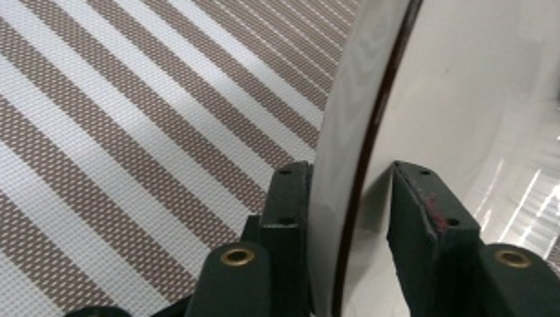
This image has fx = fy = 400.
Q: From the camera's point of view, is the plate near <493, 95> more than 6.8 cm away?
A: Yes
Q: What's the z-distance of pixel <508, 175> from the camera (cm)? A rough figure will do.
A: Roughly 18 cm from the viewpoint.
Q: Identify the one closer to the camera: pixel <227, 119> or pixel <13, 261>.
A: The closer one is pixel <13, 261>.
